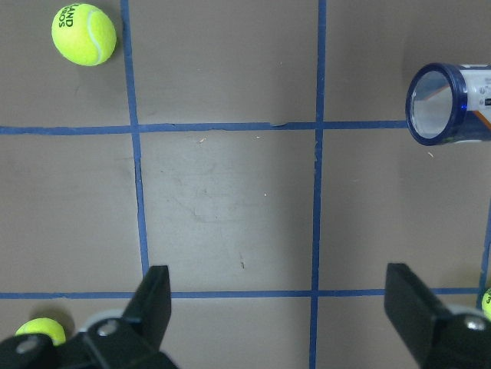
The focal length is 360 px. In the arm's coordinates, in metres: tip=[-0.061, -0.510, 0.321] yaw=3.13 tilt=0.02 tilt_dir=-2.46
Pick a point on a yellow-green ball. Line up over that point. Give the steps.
Yellow-green ball: pixel (82, 31)
Spot straight below the gripper: (262, 165)
Gap right in the image ≈ -0.194 m
Gap up in the image ≈ 0.160 m
Image right, in the arm's axes = (cos(yaw), sin(yaw)) = (cos(3.13), sin(3.13)) = (-1.000, 0.012)
Image up, in the arm's axes = (-sin(yaw), cos(yaw)) = (-0.012, -1.000)
Move = gap right * image right + gap up * image up = -0.194 * (-1.000, 0.012) + 0.160 * (-0.012, -1.000) = (0.192, -0.162) m
Target = tip + move = (-0.061, -0.510) + (0.192, -0.162) = (0.131, -0.672) m
Distance to move = sqrt(0.192^2 + (-0.162)^2) = 0.251 m
Already lined up (within 0.02 m)? 0.251 >= 0.02, so no
